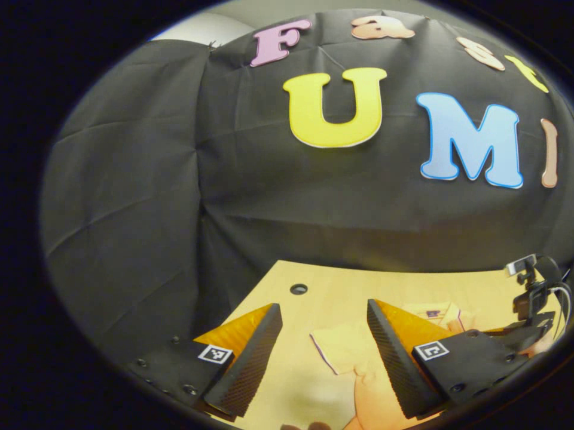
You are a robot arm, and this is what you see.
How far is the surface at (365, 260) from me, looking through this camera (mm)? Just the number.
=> 615
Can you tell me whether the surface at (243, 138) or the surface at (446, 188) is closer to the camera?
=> surface at (446, 188)
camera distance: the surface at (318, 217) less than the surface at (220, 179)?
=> yep
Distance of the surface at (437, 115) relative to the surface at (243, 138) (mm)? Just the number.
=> 697
